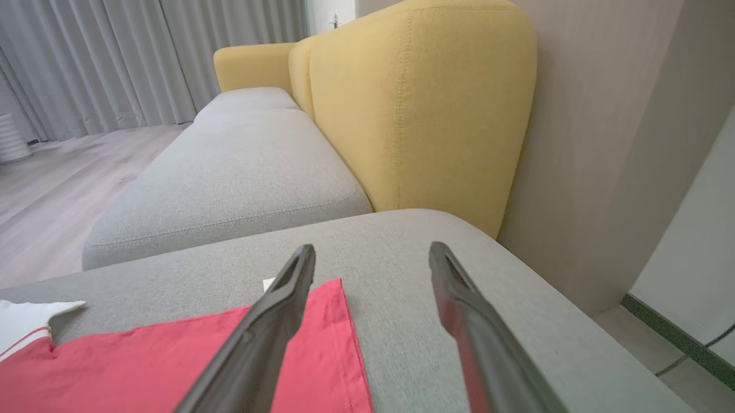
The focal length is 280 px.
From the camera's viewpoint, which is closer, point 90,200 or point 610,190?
point 610,190

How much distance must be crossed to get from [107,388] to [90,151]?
309.0cm

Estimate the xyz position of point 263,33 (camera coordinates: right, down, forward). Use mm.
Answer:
(-1085, -2042, 2883)

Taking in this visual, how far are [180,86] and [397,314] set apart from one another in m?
3.63

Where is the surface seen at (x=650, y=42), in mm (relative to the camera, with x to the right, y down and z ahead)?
(388, -257, 362)

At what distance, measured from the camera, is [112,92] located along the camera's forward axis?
2752 millimetres

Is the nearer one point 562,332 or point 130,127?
point 562,332

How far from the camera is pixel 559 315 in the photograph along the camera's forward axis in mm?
278

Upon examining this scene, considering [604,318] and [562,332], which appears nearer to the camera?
[562,332]

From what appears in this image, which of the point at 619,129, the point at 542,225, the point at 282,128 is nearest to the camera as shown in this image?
the point at 619,129

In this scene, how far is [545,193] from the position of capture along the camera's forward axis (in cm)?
57.7

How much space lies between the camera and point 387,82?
48.8cm

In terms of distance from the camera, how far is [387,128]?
0.52 metres

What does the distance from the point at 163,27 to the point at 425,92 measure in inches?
134.98

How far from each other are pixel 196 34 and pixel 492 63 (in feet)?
11.12

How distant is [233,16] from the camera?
2741 mm

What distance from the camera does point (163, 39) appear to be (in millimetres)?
2651

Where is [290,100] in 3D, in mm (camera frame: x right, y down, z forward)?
(-472, -794, 1727)

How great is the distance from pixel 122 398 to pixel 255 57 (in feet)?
8.70

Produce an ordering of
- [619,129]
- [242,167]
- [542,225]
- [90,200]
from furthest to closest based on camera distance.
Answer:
[90,200]
[242,167]
[542,225]
[619,129]

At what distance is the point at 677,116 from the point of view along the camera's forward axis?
16.35 inches

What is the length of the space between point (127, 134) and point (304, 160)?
3062 mm

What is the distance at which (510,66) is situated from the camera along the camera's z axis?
0.48 metres
